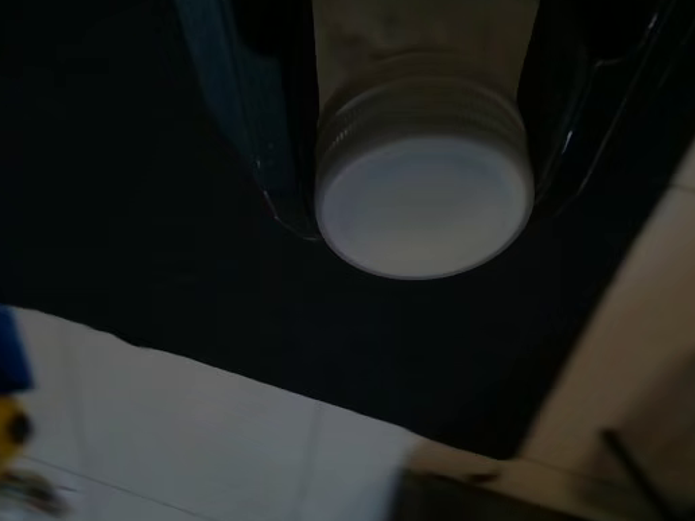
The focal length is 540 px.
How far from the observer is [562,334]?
869mm

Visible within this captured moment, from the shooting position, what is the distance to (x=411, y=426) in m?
1.044

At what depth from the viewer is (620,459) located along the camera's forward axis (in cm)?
89.0

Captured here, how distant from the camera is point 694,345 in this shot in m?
0.833

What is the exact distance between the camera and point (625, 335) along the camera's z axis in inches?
33.52

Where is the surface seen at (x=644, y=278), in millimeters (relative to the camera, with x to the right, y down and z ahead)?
(463, 27, 809)

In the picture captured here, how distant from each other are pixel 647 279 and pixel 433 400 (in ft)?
1.405

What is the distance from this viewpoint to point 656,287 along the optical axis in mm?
811

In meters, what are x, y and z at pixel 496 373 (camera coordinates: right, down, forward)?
(0.265, 0.202, 0.931)

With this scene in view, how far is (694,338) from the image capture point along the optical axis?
83.0 cm

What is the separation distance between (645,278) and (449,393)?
1.284 ft

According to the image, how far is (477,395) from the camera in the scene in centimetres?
96.3

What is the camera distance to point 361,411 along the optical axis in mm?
1058

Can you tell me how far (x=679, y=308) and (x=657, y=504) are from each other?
0.321m

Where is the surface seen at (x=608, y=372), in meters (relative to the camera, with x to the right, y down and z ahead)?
(0.446, 0.191, 0.884)
